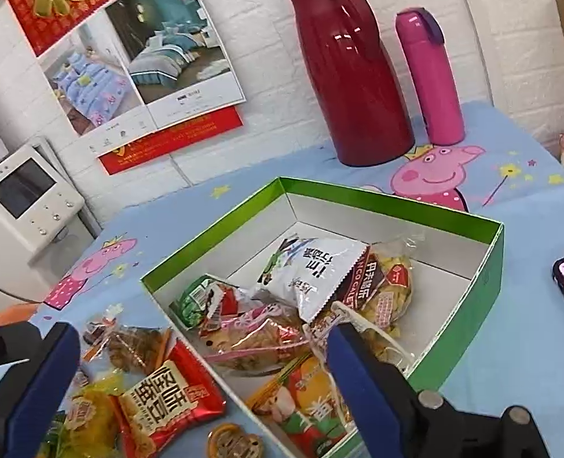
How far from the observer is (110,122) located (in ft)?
2.296

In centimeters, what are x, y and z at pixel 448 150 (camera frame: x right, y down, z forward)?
(26.2, -11.8, 50.0)

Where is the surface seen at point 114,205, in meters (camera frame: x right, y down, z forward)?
(-0.437, -0.063, 0.864)

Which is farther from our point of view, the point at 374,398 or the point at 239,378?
the point at 239,378

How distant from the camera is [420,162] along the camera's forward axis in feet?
1.655

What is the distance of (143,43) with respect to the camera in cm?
59.1

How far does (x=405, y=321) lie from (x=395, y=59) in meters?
0.501

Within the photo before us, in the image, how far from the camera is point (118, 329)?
350 millimetres

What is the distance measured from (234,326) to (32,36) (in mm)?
805

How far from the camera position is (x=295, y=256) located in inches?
13.13

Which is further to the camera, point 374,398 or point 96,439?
point 96,439

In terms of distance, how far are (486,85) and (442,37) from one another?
0.812 feet

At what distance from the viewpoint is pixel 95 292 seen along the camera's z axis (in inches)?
21.72

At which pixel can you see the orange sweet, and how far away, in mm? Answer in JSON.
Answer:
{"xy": [234, 447], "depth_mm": 231}

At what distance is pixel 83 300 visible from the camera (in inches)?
21.18

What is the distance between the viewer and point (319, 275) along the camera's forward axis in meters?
0.303

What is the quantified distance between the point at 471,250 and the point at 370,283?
95 millimetres

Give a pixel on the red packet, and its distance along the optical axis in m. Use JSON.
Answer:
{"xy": [167, 403], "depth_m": 0.264}

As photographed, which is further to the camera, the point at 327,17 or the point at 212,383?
the point at 327,17
